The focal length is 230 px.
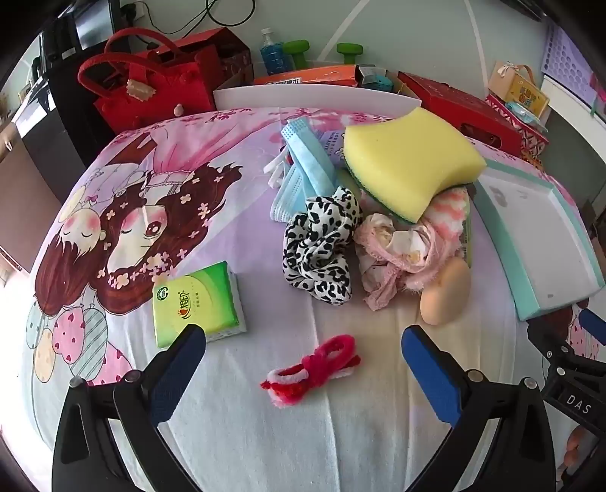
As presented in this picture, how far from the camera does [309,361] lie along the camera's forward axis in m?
0.123

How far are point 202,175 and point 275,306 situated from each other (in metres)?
0.181

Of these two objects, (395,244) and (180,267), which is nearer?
(395,244)

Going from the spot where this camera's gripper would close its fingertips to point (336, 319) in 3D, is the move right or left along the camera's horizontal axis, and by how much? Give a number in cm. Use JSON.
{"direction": "right", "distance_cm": 2.4}

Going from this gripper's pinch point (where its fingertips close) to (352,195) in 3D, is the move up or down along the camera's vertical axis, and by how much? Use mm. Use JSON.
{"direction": "up", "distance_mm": 75}

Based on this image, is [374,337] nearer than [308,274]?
No

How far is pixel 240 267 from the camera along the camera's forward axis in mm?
175

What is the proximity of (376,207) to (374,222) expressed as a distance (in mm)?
31

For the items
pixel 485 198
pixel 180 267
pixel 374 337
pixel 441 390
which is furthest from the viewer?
pixel 485 198

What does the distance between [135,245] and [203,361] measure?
0.139 m

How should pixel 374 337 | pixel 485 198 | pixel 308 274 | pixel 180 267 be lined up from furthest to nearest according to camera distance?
pixel 485 198 > pixel 180 267 > pixel 374 337 > pixel 308 274

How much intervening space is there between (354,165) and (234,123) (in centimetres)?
27.1

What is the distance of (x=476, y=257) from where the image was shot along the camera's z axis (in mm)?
182

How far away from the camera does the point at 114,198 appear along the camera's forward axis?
0.708ft

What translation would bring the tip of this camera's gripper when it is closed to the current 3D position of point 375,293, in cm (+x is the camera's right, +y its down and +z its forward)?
(4.6, -1.4, 0.8)

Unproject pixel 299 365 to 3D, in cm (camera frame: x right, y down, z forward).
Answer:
(-0.1, 6.1, 12.6)

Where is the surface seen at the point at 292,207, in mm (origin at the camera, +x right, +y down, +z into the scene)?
(-7, -41, 181)

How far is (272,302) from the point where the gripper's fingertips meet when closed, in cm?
3.7

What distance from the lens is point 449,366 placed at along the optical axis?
68 millimetres

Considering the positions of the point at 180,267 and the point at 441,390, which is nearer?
the point at 441,390

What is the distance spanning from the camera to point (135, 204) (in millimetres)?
215

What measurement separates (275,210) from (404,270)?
108 millimetres

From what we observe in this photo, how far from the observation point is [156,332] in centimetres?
12.9

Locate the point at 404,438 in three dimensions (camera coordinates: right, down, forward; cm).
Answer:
(6.7, 11.7, 10.9)

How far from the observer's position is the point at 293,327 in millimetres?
152

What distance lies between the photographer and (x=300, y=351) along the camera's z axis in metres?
0.143

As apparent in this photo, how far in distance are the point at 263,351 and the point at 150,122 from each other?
0.541 metres
